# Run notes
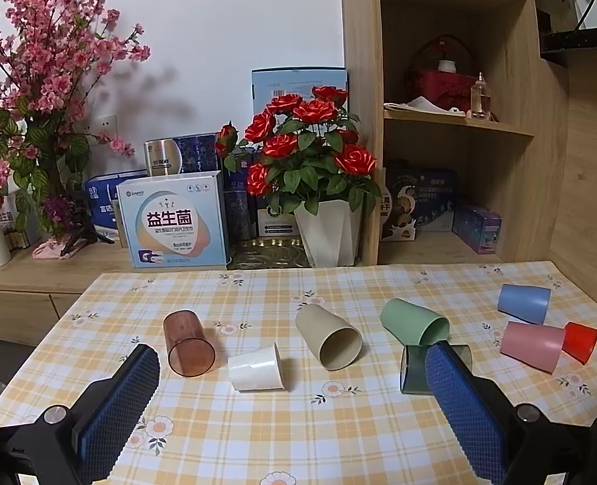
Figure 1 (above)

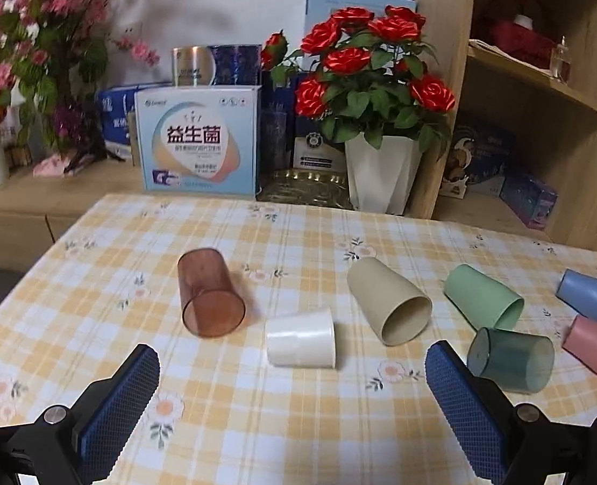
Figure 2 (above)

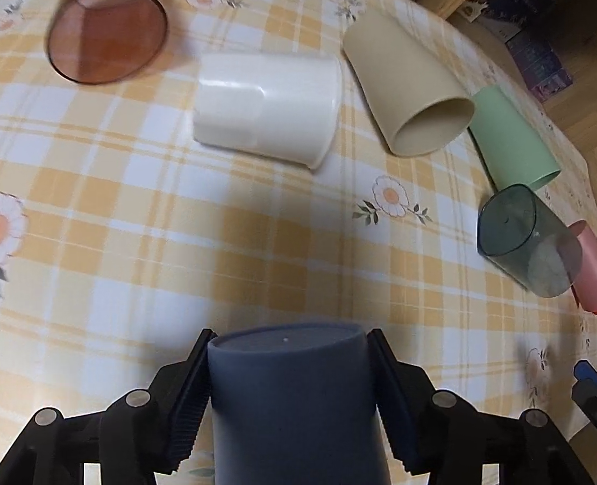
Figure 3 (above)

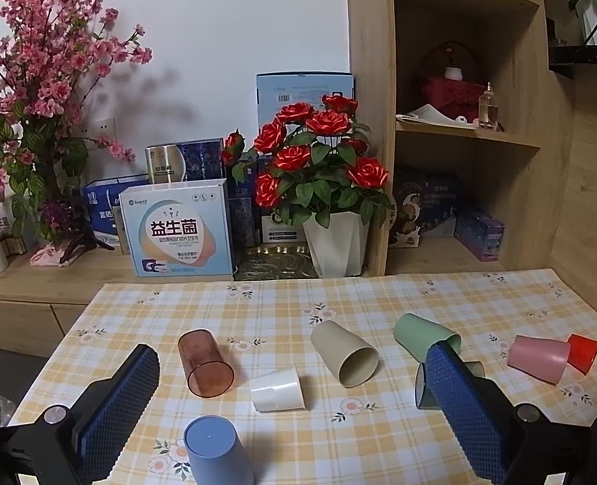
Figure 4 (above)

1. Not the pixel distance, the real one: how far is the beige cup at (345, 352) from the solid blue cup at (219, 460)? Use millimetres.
238
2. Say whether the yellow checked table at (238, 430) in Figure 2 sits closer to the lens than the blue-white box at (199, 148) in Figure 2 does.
Yes
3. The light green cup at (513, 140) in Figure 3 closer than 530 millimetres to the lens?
Yes
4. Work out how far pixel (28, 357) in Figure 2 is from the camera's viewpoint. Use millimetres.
282
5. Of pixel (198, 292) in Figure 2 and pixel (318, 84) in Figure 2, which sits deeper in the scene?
pixel (318, 84) in Figure 2
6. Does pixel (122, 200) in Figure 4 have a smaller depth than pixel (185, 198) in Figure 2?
No
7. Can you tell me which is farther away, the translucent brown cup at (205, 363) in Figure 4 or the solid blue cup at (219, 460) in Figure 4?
translucent brown cup
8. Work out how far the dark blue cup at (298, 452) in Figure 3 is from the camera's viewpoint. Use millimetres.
74
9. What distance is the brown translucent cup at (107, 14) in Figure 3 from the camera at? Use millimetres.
115
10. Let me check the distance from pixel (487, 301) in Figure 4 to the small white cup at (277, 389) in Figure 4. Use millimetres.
522
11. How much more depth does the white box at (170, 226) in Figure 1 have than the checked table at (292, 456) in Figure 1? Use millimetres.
479
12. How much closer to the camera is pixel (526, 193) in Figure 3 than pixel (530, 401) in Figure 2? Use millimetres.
80
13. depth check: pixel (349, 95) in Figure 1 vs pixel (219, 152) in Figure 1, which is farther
pixel (349, 95) in Figure 1
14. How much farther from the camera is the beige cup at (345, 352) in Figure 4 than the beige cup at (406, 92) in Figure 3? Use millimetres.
255
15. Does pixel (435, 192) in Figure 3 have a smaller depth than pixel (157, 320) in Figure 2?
Yes
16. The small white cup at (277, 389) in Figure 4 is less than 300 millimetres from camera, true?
No
